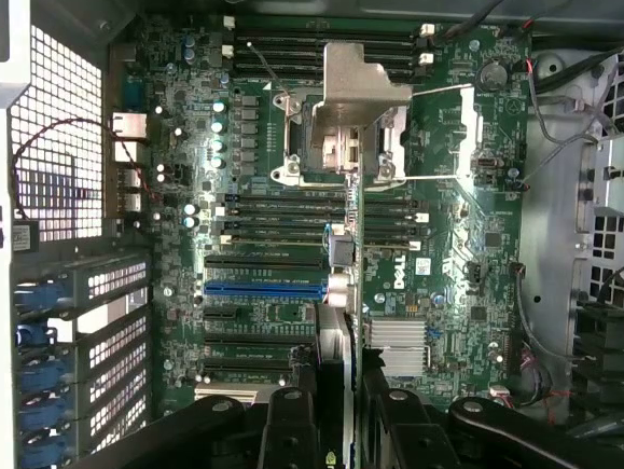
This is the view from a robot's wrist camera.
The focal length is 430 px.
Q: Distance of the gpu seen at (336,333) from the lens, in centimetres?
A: 14.3 centimetres.
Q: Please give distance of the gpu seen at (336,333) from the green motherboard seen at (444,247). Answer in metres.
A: 0.208 metres.
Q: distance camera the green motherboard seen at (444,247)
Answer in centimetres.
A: 32.7 centimetres.
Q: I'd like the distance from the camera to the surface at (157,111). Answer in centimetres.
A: 31.3 centimetres.
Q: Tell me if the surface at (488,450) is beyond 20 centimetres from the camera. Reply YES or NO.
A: NO.
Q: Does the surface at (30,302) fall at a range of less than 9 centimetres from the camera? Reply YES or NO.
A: NO.
